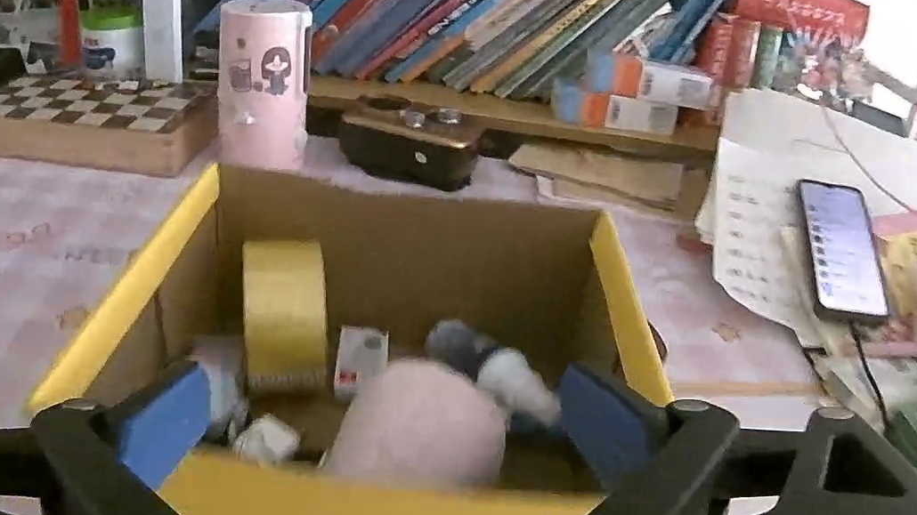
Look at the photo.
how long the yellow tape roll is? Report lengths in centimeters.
8.3 cm

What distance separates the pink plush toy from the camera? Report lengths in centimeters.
28.7 cm

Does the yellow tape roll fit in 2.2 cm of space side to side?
no

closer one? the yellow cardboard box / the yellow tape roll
the yellow cardboard box

